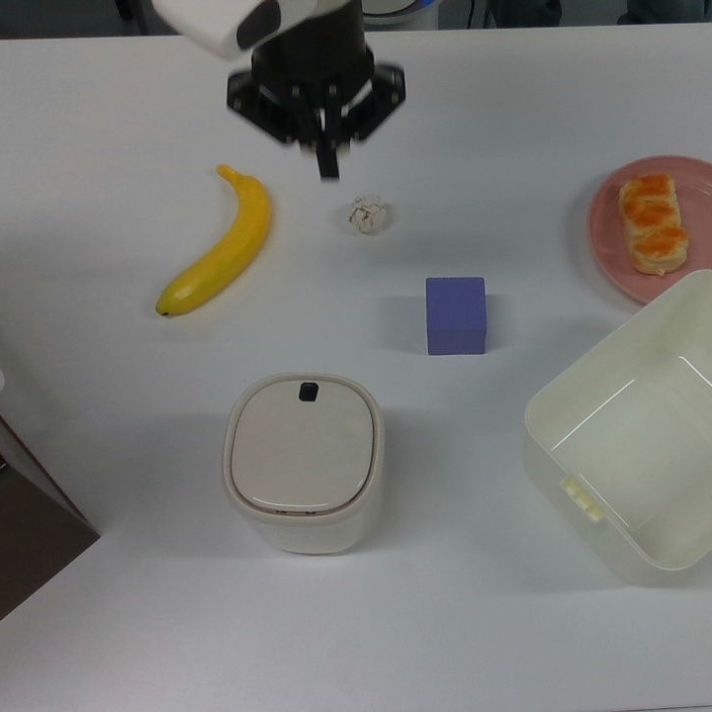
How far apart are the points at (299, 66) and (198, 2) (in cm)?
8.6
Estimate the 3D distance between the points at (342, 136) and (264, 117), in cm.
5.8
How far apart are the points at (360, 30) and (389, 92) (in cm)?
5.4
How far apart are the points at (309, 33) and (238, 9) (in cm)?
6.3
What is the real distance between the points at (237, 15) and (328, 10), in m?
0.08
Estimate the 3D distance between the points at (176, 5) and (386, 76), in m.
0.17
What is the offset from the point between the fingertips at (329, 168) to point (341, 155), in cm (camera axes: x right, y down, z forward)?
1.2, -0.5, -2.2
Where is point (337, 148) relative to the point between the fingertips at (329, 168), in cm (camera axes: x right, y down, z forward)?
1.0, -0.9, -2.9
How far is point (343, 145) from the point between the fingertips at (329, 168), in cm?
3.7
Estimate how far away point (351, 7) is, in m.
0.55
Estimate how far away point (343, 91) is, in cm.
61.4
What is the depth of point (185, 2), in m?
0.49
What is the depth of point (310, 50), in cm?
54.9
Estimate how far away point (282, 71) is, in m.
0.57
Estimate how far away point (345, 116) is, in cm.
65.7
